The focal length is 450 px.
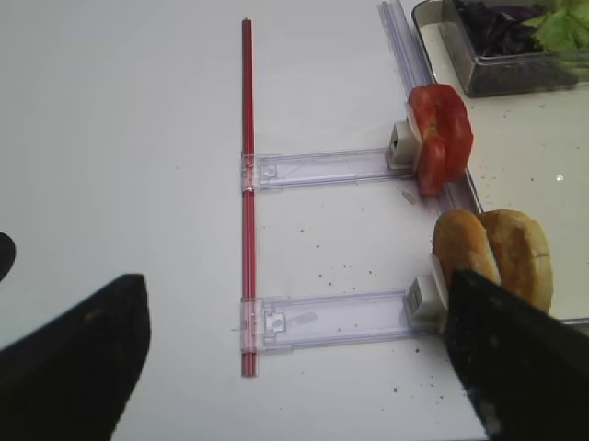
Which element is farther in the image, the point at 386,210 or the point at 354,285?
the point at 386,210

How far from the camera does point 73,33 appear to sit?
533 millimetres

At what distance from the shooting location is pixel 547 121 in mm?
424

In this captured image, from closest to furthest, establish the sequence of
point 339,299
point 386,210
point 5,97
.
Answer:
point 339,299 < point 386,210 < point 5,97

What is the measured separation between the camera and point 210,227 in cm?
38.1

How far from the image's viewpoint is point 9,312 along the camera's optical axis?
349mm

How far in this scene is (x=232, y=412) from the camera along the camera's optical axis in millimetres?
303

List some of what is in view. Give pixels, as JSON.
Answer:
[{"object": "bun halves", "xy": [497, 258]}]

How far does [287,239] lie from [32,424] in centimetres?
30.3

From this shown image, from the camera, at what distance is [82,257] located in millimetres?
371

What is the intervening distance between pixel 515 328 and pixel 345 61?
43.4 centimetres

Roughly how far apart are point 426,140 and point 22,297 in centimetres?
33.9

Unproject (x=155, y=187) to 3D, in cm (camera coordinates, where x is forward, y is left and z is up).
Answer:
(40.6, 12.6, 1.0)

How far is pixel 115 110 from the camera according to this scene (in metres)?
0.46

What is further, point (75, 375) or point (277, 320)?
point (277, 320)

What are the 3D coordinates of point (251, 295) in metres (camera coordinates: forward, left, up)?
(0.346, 0.034, -0.074)

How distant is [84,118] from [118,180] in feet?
0.31

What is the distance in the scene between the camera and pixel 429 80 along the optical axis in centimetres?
46.1
